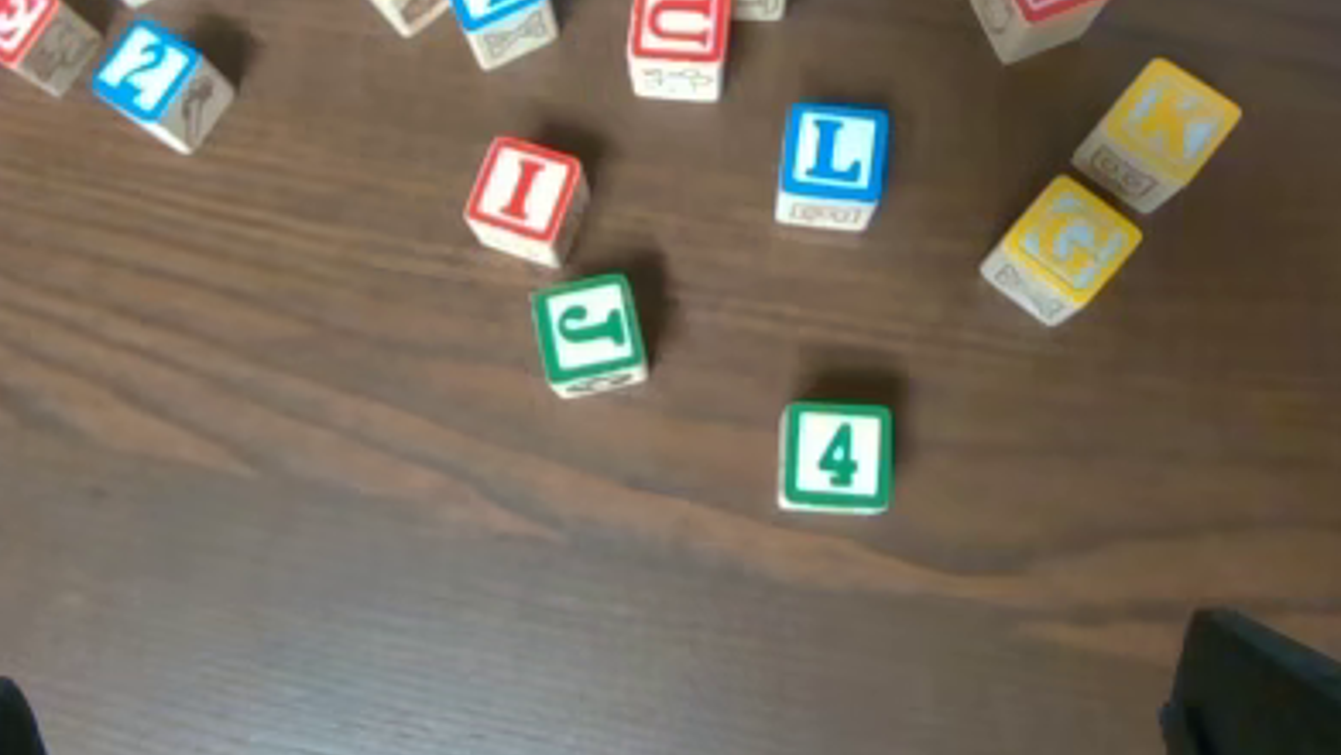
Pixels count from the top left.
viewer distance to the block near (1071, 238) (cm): 32.7
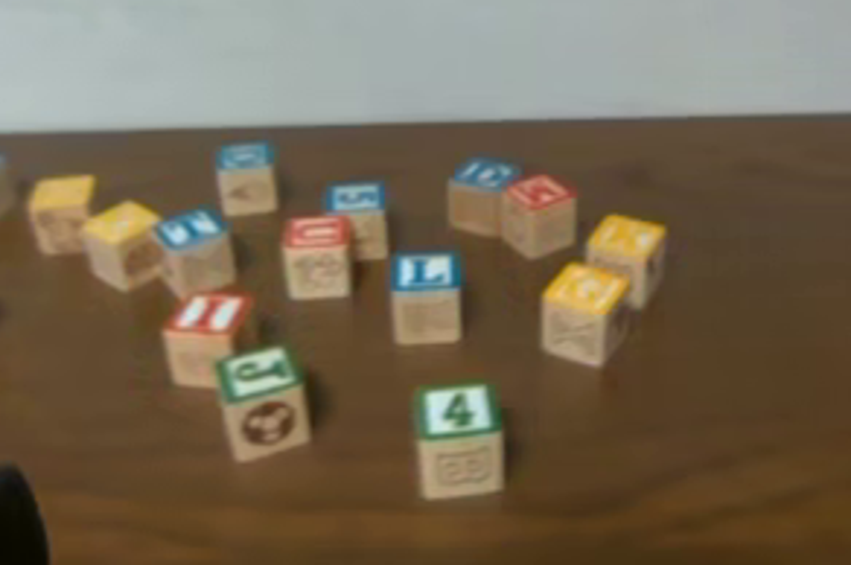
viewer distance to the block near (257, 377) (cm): 37.2
